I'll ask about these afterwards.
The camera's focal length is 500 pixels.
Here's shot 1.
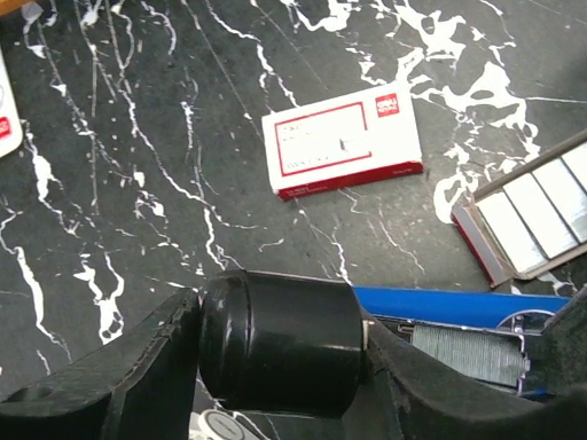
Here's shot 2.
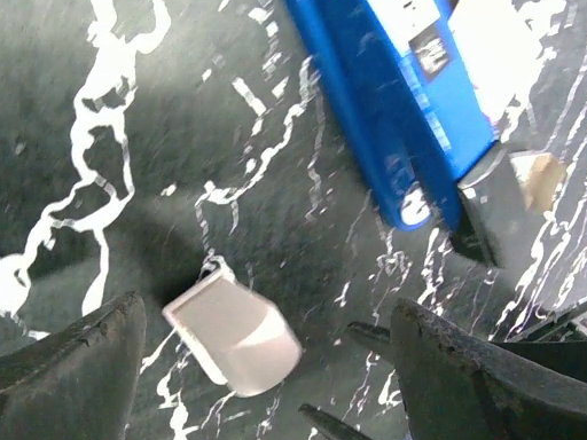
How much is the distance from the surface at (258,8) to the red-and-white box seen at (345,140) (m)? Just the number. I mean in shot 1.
0.096

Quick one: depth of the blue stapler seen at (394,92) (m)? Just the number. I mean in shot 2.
0.163

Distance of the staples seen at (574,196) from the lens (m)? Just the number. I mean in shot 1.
0.205

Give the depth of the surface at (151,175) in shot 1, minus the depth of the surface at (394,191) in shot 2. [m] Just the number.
0.040

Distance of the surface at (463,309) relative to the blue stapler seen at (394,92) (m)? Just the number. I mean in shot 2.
0.246

